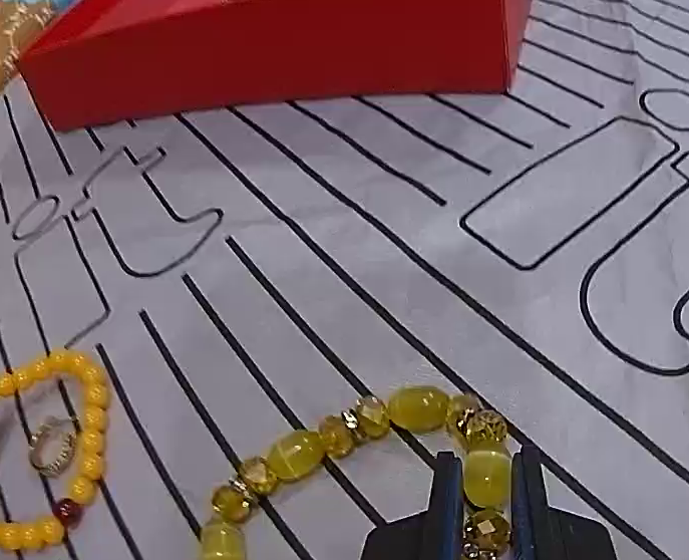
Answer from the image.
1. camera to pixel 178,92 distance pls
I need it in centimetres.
About 26 centimetres.
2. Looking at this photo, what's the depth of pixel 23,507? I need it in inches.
Somewhere near 6 inches.
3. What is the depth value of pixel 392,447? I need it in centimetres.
Pixel 392,447 sits about 14 centimetres away.
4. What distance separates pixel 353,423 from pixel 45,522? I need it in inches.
About 4 inches, straight-line.
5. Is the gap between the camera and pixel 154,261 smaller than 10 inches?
Yes.
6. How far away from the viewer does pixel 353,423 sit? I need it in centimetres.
Approximately 15 centimetres.
